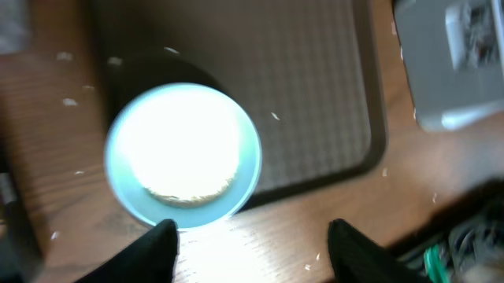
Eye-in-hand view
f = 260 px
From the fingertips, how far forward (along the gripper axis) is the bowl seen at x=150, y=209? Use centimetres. 9.4 centimetres
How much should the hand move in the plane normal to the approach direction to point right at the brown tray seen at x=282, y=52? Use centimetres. right: 3.1 centimetres; up: 3.7 centimetres
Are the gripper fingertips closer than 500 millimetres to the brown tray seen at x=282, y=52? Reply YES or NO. YES
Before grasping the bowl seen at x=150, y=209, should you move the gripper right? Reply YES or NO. NO
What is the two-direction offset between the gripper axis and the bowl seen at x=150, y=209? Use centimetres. left: 8.5 centimetres; down: 7.1 centimetres
